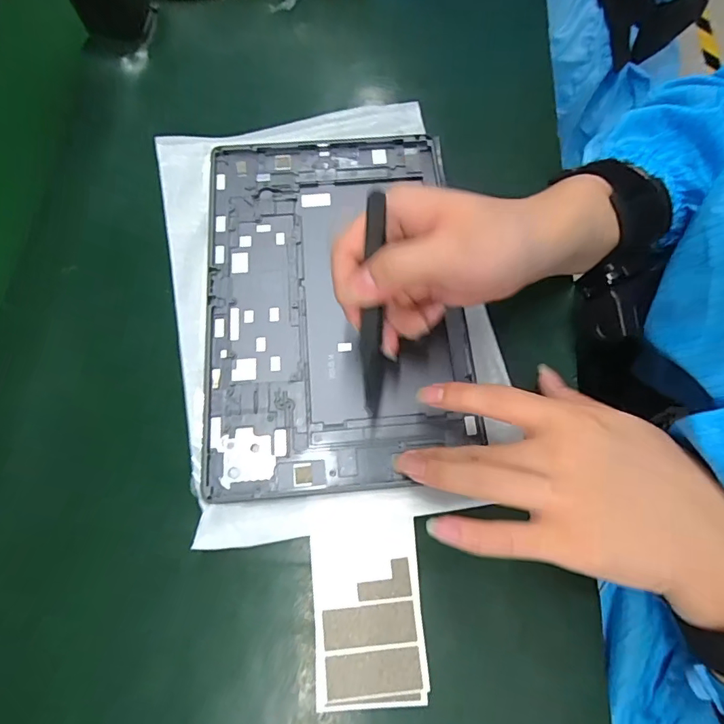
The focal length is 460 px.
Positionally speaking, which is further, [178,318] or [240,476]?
[178,318]

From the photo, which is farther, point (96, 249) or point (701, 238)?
point (96, 249)

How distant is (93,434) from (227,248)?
0.148 m

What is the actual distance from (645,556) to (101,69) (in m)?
0.514

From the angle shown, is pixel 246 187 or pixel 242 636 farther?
pixel 246 187

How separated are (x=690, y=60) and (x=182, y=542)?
1.777 meters

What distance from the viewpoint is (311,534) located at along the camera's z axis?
256mm

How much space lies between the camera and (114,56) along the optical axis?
39.7 centimetres

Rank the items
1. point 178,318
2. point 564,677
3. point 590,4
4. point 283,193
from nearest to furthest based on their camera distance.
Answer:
point 564,677
point 178,318
point 283,193
point 590,4

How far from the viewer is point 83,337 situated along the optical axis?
0.304 meters

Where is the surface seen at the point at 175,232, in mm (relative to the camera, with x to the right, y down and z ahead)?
(-131, -91, 325)

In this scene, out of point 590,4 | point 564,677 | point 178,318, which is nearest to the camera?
point 564,677

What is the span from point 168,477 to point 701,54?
1783mm

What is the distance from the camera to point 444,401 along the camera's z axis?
250 mm

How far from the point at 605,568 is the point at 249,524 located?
17.6 centimetres

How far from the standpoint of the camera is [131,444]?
284 millimetres

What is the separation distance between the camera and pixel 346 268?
240mm

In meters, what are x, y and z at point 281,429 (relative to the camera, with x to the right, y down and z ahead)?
(-0.049, 0.041, 0.280)

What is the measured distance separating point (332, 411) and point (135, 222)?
0.201m

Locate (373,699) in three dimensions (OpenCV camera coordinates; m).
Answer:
(0.006, 0.173, 0.238)

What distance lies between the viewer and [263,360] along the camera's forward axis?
0.296 metres

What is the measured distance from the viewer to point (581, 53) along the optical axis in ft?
2.004

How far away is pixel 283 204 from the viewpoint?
33.6 centimetres
